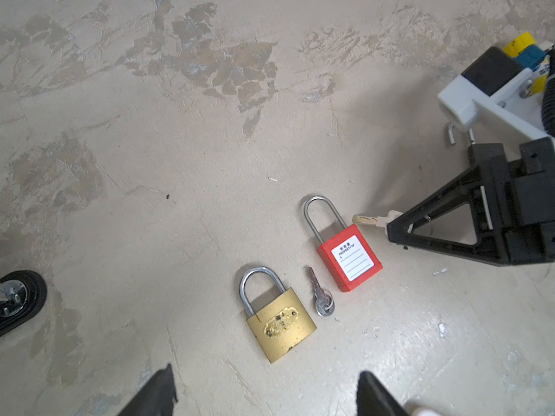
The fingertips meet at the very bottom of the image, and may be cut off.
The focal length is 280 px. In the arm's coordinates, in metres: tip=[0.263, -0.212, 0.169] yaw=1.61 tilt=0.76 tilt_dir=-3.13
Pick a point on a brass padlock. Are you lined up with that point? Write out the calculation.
Brass padlock: at (282, 323)
Spot straight below the gripper: (258, 348)
Gap right in the image ≈ 0.019 m
Gap up in the image ≈ 0.019 m
Image right, in the arm's axes = (cos(yaw), sin(yaw)) = (cos(1.61), sin(1.61)) = (-0.039, 0.999)
Image up, in the arm's axes = (-sin(yaw), cos(yaw)) = (-0.999, -0.039)
Move = gap right × image right + gap up × image up = 0.019 × (-0.039, 0.999) + 0.019 × (-0.999, -0.039) = (-0.020, 0.018) m
Target = tip + move = (0.263, -0.212) + (-0.020, 0.018) = (0.243, -0.194) m
Distance to move = √((-0.020)² + 0.018²) = 0.027 m
Lined up (within 0.02 m)? 0.027 ≥ 0.02, so no
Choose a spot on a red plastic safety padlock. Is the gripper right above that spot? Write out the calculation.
Red plastic safety padlock: at (348, 256)
Spot straight below the gripper: (258, 348)
Gap right in the image ≈ 0.079 m
Gap up in the image ≈ 0.072 m
Image right, in the arm's axes = (cos(yaw), sin(yaw)) = (cos(1.61), sin(1.61)) = (-0.039, 0.999)
Image up, in the arm's axes = (-sin(yaw), cos(yaw)) = (-0.999, -0.039)
Move = gap right × image right + gap up × image up = 0.079 × (-0.039, 0.999) + 0.072 × (-0.999, -0.039) = (-0.075, 0.076) m
Target = tip + move = (0.263, -0.212) + (-0.075, 0.076) = (0.188, -0.136) m
Distance to move = √((-0.075)² + 0.076²) = 0.107 m
Lined up (within 0.02 m)? 0.107 ≥ 0.02, so no
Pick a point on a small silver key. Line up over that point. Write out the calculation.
Small silver key: at (323, 299)
Spot straight below the gripper: (258, 348)
Gap right in the image ≈ 0.059 m
Gap up in the image ≈ 0.039 m
Image right, in the arm's axes = (cos(yaw), sin(yaw)) = (cos(1.61), sin(1.61)) = (-0.039, 0.999)
Image up, in the arm's axes = (-sin(yaw), cos(yaw)) = (-0.999, -0.039)
Move = gap right × image right + gap up × image up = 0.059 × (-0.039, 0.999) + 0.039 × (-0.999, -0.039) = (-0.041, 0.057) m
Target = tip + move = (0.263, -0.212) + (-0.041, 0.057) = (0.222, -0.155) m
Distance to move = √((-0.041)² + 0.057²) = 0.070 m
Lined up before the move (within 0.02 m)? 0.070 ≥ 0.02, so no
